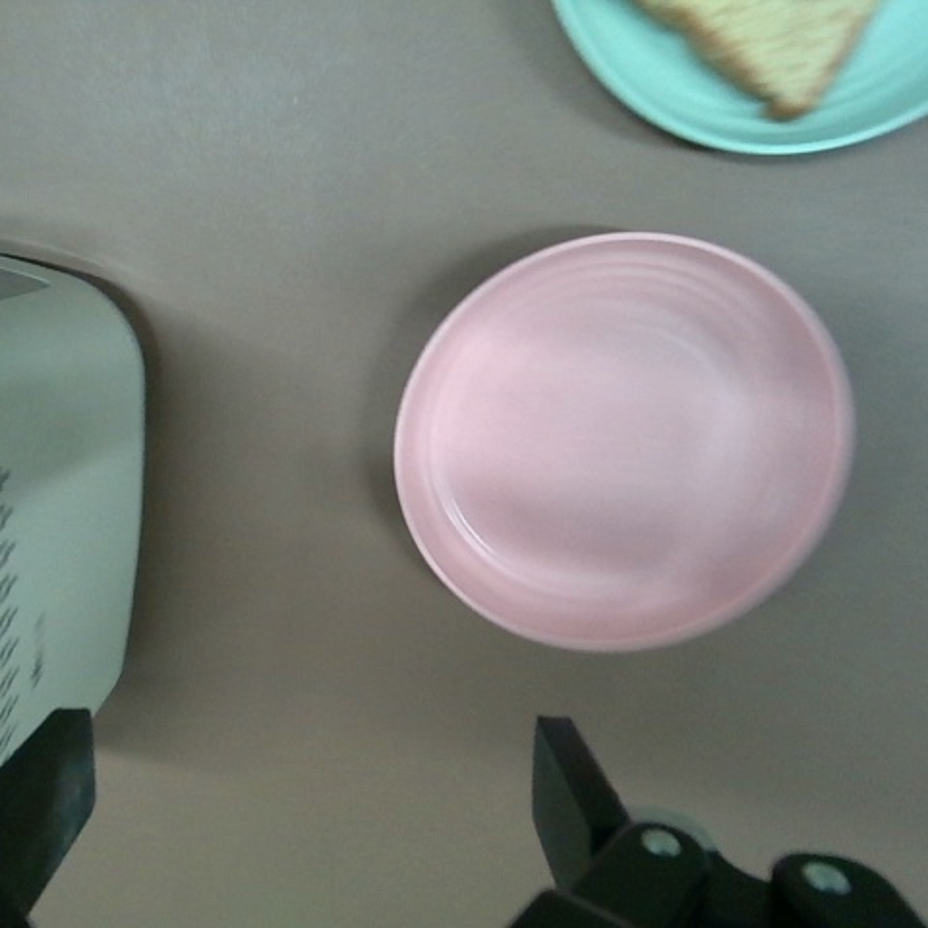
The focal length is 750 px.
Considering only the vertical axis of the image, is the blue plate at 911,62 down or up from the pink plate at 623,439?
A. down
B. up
B
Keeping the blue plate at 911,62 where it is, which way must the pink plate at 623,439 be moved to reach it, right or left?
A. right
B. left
A
